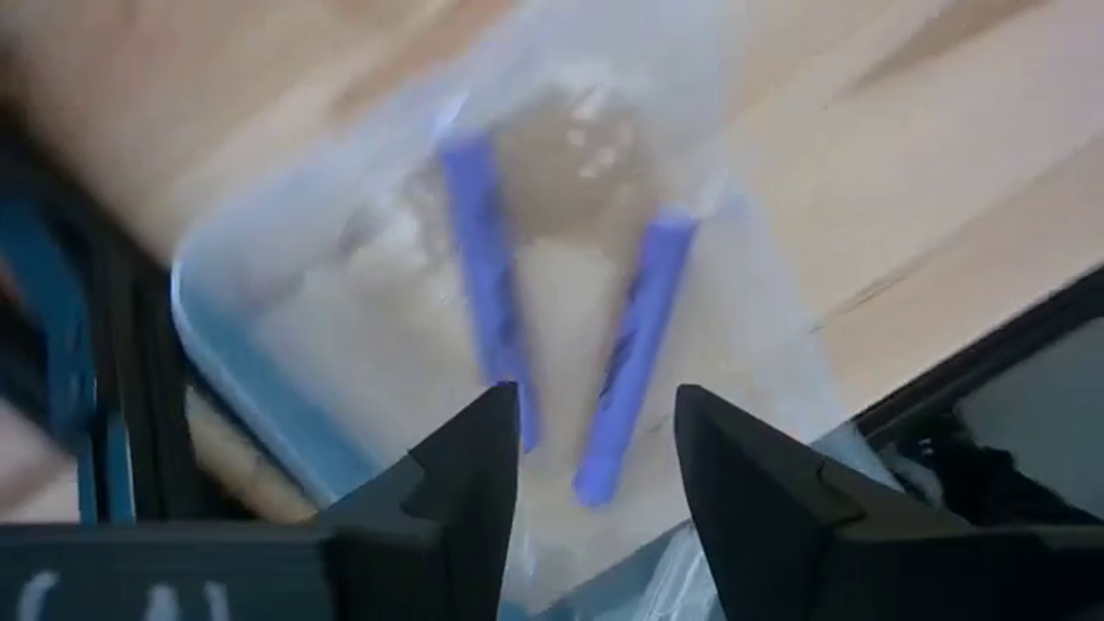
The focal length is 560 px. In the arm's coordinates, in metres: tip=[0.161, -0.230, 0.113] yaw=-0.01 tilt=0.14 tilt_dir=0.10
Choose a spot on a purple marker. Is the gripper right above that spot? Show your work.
Purple marker: pixel (668, 232)
Where the gripper would land: (542, 270)
Offset right in the image: about 0.043 m
Offset up in the image: about 0.017 m
Image right, in the arm's axes = (cos(yaw), sin(yaw)) = (cos(-0.01), sin(-0.01)) = (1.000, -0.010)
Image up, in the arm's axes = (-sin(yaw), cos(yaw)) = (0.010, 1.000)
Move = offset right * image right + offset up * image up = 0.043 * (1.000, -0.010) + 0.017 * (0.010, 1.000) = (0.043, 0.017) m
New position = tip + move = (0.161, -0.230) + (0.043, 0.017) = (0.204, -0.213) m
Length of the move = sqrt(0.043^2 + 0.017^2) = 0.046 m
Lined up (within 0.02 m)? 0.046 >= 0.02, so no
